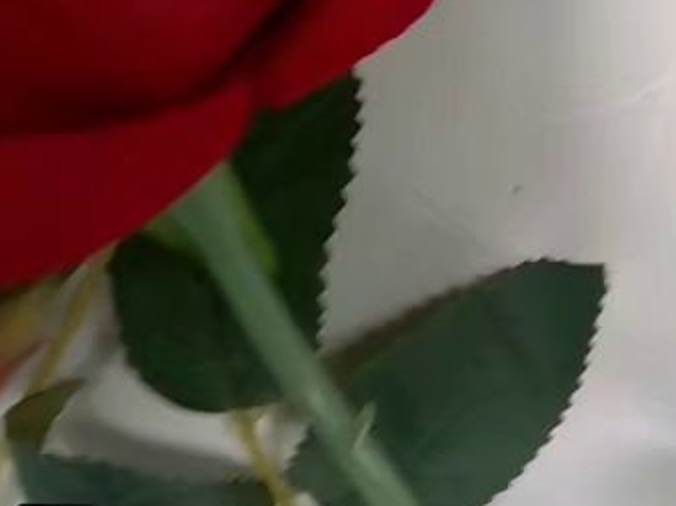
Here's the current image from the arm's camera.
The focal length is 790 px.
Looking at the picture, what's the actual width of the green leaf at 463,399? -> The green leaf at 463,399: about 0.027m.
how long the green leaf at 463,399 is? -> Maybe 0.040m.
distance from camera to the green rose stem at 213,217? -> 0.115m from the camera.
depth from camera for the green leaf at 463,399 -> It's 0.120m away.
